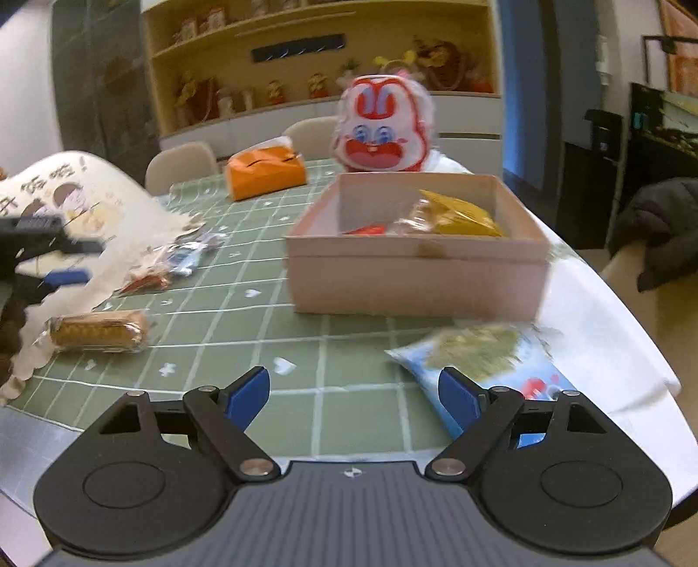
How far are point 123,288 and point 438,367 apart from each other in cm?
38.7

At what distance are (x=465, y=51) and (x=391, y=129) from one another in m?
1.26

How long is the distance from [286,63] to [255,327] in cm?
165.0

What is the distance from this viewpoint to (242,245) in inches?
15.86

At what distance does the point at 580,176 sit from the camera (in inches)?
66.49

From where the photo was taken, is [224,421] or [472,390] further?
[472,390]

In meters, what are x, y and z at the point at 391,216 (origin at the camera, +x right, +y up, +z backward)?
(0.048, 0.097, -0.394)

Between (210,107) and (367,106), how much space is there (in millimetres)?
1337

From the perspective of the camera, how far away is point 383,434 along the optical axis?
0.17 meters

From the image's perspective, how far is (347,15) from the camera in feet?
3.71

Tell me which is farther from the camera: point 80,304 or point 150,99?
point 150,99

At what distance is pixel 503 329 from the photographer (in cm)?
20.6

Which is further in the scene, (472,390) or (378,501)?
(472,390)

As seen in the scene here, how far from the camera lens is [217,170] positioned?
4.287 ft

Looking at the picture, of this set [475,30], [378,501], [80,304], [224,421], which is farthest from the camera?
[475,30]

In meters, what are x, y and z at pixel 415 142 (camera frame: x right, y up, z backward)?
(0.115, 0.282, -0.547)

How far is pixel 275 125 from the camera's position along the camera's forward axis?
130.4 cm

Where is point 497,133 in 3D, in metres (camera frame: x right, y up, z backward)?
(0.661, 0.739, -1.253)

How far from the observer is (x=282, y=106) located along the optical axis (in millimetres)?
1266

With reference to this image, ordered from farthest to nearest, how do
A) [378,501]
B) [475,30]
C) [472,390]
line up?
[475,30] → [472,390] → [378,501]

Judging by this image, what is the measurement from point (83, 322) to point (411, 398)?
0.30 meters

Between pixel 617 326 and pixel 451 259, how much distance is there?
16.1 centimetres

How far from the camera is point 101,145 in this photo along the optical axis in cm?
132.2
